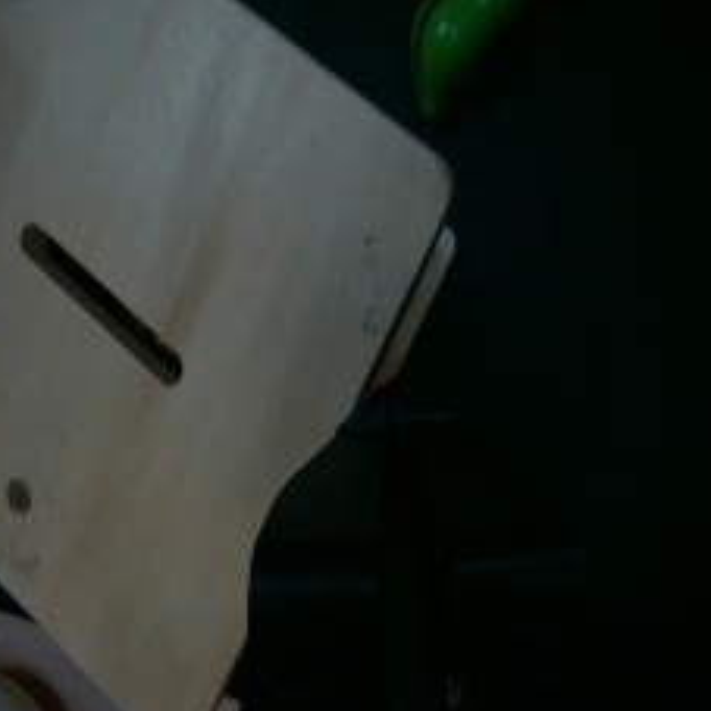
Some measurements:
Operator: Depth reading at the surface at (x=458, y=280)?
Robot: 8.7 inches
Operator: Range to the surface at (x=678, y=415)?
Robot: 8.0 inches
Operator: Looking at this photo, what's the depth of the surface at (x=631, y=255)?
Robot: 8.1 inches
